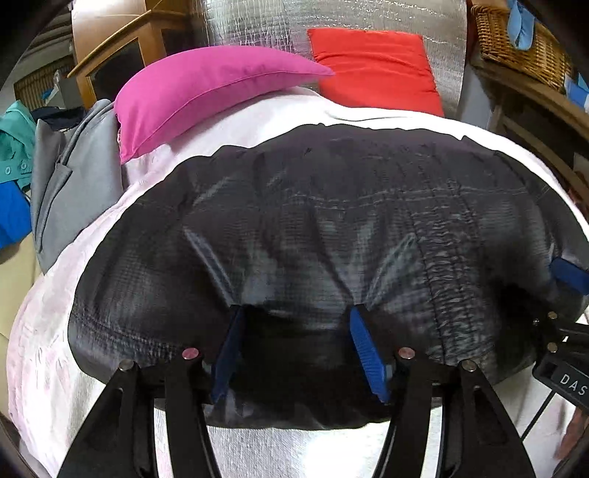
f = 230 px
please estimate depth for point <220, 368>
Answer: 7 cm.
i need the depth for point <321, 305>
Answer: 11 cm.
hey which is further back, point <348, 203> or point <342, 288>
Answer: Point <348, 203>.
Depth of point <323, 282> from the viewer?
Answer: 12 cm.
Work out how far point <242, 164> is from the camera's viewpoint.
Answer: 18 cm.
